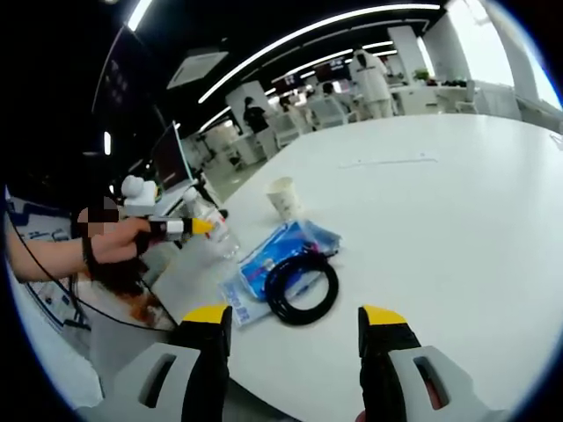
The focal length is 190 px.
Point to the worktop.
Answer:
(457, 211)

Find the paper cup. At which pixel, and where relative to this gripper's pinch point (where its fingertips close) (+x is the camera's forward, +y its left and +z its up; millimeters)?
[284,198], offset (252, 23, 99)

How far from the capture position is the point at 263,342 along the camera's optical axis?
0.702 feet

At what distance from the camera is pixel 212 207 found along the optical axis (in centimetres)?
35.9

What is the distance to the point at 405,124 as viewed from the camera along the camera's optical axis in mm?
646

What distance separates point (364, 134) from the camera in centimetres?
70.5

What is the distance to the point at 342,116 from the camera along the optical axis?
2.24 m

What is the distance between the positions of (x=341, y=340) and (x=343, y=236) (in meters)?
0.18

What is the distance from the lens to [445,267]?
179 millimetres

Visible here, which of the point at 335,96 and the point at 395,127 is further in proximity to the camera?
the point at 335,96

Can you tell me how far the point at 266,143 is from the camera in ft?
10.96

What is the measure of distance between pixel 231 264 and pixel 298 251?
0.17m

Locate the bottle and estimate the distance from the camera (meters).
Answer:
(220,242), 0.372 meters

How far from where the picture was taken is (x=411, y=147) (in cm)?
46.1

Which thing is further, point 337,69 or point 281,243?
point 337,69

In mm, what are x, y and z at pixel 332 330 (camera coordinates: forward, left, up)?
(195, -52, -135)

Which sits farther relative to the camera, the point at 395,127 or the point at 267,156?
the point at 267,156

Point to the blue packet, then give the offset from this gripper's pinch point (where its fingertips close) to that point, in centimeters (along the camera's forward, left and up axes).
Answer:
(277, 261), offset (17.4, 3.3, -1.4)

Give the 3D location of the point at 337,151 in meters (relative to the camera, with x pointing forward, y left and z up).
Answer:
(0.655, -0.177, 0.258)

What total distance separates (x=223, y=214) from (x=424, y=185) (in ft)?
1.87

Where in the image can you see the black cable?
[303,290]

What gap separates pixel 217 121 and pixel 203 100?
0.79m
